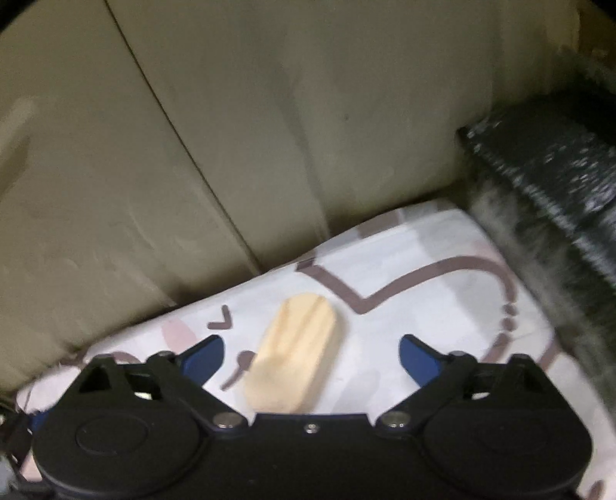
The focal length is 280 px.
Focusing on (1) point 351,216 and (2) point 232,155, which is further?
(1) point 351,216

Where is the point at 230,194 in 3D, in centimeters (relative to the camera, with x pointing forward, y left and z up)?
(20.2, 6.2, 5.6)

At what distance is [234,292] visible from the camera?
0.248m

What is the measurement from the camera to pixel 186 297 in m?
0.244

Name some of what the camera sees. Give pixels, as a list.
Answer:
- dark fuzzy fabric [558, 215]

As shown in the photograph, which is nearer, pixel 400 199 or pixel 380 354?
pixel 380 354

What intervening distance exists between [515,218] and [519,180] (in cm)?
2.6

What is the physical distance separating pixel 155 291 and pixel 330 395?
0.167 meters

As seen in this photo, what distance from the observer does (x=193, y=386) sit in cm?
6.8

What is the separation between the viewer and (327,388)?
183 millimetres

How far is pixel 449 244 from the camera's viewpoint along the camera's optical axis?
22.1cm

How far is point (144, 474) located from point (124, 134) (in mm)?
177

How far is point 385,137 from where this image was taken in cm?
19.8

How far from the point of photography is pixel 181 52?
11.7 centimetres

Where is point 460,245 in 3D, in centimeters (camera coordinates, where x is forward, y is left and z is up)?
(21.6, -12.1, 1.9)

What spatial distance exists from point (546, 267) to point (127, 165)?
10.82 inches

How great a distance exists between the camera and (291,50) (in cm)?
14.3
